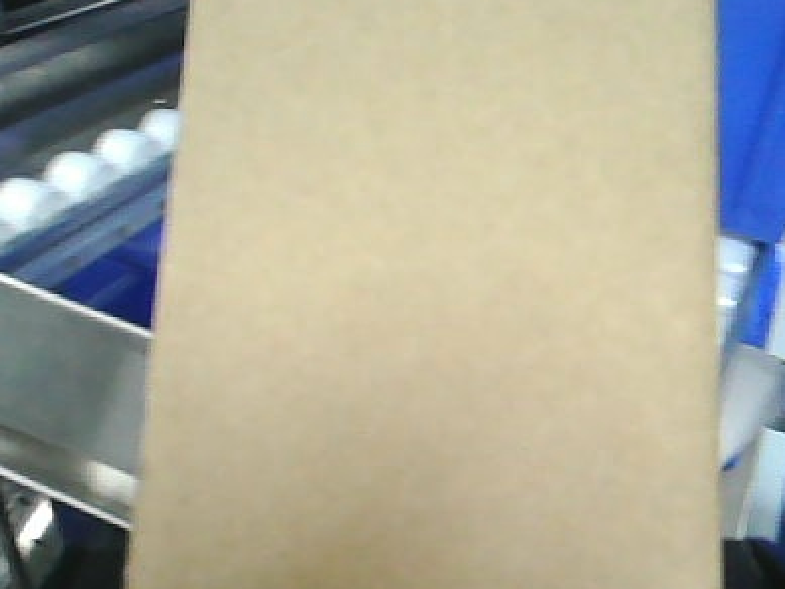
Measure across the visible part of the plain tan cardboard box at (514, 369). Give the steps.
Physical size: about 5.0 cm
Edge pixels: (154, 369), (715, 369)
Apparent size = 715 - 154 = 561 px
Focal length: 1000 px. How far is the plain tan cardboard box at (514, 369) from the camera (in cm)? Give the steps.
Distance = focal length * physical size / apparent size = 1000 * 5.0 / 561 = 8.9 cm
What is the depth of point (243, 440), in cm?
8.7
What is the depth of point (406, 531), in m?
0.09
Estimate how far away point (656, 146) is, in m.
0.09
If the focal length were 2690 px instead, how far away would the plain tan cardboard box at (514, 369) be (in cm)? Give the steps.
Distance = focal length * physical size / apparent size = 2690 * 5.0 / 561 = 24.0 cm
